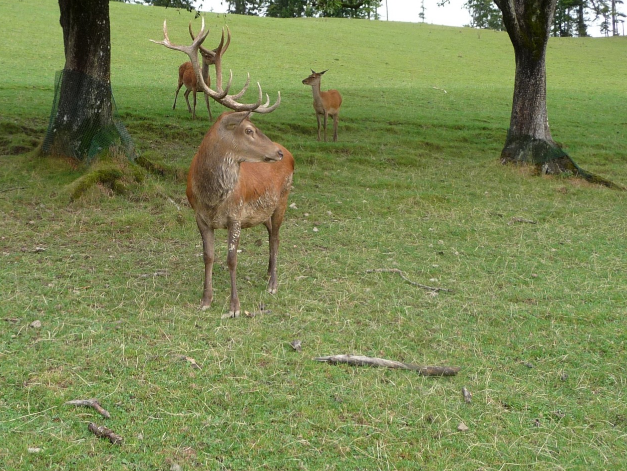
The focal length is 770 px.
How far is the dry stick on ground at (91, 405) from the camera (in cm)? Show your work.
Edges: (65, 401), (110, 416)
True size: about 28.9 cm
Size in the image = sqrt((110 - 65)^2 + (416 - 401)^2) = 47 px
Depth = focal length * true size / size in the image = 770 * 28.9 / 47 = 473.5 cm
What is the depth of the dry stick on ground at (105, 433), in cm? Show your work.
Edges: (87, 425), (122, 441)
True size: about 22.0 cm
Size in the image = sqrt((122 - 87)^2 + (441 - 425)^2) = 38 px
Depth = focal length * true size / size in the image = 770 * 22.0 / 38 = 445.8 cm
